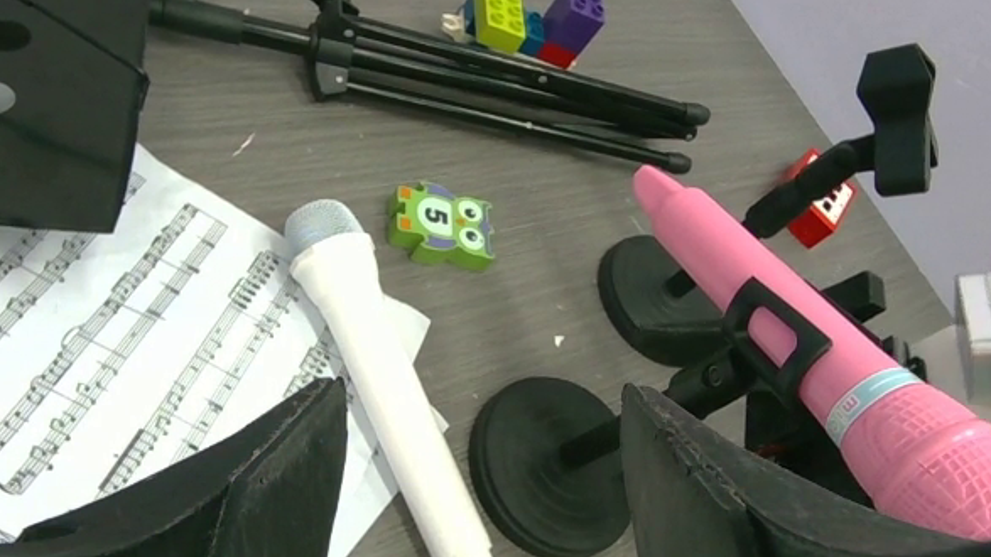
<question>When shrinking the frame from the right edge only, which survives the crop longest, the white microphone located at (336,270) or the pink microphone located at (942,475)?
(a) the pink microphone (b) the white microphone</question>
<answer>(b)</answer>
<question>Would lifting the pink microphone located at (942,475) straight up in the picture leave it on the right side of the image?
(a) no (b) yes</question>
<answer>(b)</answer>
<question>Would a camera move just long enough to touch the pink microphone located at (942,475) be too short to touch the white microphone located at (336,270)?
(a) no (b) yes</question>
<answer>(b)</answer>
